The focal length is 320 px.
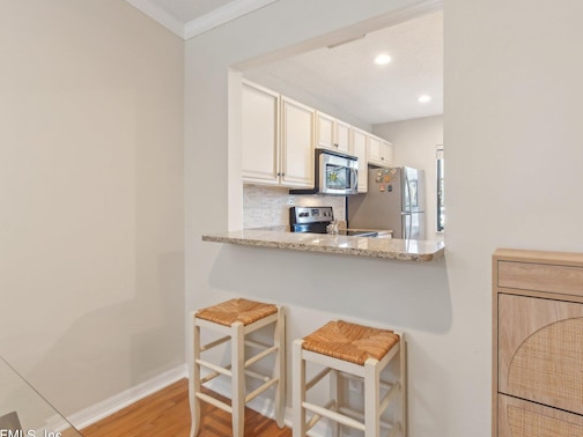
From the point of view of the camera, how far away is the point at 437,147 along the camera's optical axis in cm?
436

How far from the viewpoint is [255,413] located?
1.99 metres

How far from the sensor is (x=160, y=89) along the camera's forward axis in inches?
87.3

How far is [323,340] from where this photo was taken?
1.40m

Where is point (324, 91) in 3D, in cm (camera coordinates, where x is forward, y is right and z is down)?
(351, 37, -141)

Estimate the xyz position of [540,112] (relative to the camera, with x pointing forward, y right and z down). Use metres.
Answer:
(1.16, 0.94, -0.40)

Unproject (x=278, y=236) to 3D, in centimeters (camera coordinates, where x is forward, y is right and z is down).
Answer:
(186, -7, 10)

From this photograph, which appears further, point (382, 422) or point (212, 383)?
point (212, 383)

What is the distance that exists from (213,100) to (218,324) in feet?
4.83

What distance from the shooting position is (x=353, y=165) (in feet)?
11.9

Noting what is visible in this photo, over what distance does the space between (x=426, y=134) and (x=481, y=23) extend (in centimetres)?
339

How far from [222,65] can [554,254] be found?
208cm

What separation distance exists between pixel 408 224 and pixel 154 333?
10.1ft

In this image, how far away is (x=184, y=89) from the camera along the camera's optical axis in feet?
7.77

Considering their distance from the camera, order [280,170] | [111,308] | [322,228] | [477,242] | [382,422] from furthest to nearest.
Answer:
1. [322,228]
2. [280,170]
3. [111,308]
4. [382,422]
5. [477,242]

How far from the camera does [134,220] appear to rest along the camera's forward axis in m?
2.10

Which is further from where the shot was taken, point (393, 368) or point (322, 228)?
point (322, 228)

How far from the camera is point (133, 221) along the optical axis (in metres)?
2.10

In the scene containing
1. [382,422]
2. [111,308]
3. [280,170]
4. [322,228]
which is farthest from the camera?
[322,228]

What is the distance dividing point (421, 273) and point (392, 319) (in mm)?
270

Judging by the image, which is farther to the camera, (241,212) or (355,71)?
(355,71)

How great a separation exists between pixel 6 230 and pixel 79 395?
3.23ft

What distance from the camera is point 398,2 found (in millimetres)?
1455
